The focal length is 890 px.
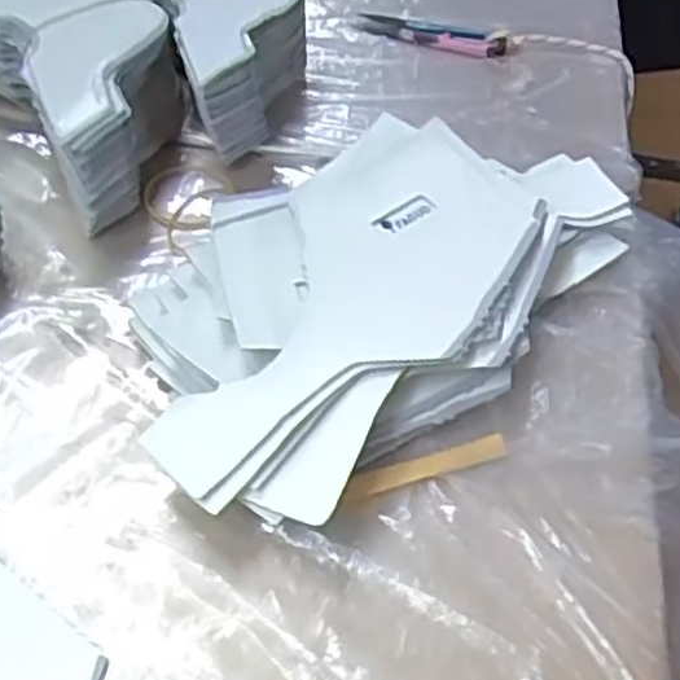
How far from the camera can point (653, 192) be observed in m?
1.47

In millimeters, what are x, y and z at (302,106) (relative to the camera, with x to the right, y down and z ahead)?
(-22, -139, 524)

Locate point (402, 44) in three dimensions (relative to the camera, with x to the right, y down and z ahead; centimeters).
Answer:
(4.0, -19.0, 56.4)

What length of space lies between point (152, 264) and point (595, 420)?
0.731ft

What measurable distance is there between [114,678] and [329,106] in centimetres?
34.0

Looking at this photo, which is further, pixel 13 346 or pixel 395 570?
pixel 13 346

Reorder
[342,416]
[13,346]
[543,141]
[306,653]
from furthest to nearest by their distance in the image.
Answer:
1. [543,141]
2. [13,346]
3. [342,416]
4. [306,653]

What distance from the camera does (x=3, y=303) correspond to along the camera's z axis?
0.42 m

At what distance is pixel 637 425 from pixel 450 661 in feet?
0.45

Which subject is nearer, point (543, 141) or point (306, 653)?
point (306, 653)

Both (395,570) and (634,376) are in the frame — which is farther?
(634,376)

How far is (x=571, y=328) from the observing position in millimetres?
421

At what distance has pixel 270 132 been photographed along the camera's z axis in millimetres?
503

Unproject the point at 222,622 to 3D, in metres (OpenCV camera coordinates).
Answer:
(-0.044, 0.105, 0.331)

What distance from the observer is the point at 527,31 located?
0.57 meters

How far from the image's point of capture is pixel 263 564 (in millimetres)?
347

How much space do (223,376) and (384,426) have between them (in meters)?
0.07

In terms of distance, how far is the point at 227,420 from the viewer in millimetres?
349

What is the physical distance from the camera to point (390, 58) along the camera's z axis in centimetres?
55.5

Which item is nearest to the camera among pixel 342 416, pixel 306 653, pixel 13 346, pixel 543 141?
pixel 306 653

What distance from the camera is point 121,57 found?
0.45 m

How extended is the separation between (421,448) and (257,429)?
0.08m

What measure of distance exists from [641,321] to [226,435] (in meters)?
0.22
